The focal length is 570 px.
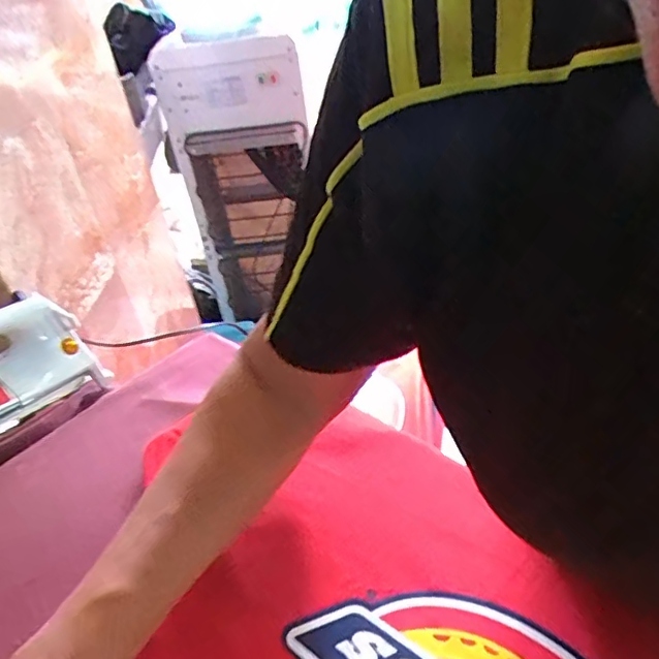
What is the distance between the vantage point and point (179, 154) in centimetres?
133.9

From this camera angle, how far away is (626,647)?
307 mm

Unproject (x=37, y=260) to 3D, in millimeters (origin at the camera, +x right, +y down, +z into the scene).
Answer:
(-318, -75, 627)

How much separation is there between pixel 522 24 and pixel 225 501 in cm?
28.1

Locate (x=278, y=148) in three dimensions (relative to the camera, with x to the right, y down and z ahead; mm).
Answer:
(-118, -420, 1332)

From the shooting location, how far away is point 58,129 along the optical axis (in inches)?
25.96

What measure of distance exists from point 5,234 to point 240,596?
43.0 centimetres

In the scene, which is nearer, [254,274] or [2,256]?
[2,256]

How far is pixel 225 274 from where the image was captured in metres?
1.543

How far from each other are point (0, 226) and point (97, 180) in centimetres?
21.9

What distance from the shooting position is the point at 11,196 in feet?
1.885

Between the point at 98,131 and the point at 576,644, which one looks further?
the point at 98,131

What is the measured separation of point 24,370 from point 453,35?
436 millimetres

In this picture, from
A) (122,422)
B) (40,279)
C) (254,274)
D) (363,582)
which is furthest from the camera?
(254,274)

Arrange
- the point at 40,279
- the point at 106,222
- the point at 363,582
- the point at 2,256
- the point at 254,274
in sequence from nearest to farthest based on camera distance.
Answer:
the point at 363,582, the point at 2,256, the point at 40,279, the point at 106,222, the point at 254,274

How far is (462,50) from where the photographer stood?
0.581 ft

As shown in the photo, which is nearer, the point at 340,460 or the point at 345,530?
the point at 345,530

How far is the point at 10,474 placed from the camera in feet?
1.426

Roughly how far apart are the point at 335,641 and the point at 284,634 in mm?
29

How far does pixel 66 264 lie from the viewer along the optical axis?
2.216ft

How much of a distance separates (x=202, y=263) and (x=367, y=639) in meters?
1.512

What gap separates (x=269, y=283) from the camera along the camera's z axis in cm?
156.5

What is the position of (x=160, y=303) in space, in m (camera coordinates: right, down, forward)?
(-0.275, -0.043, 0.936)
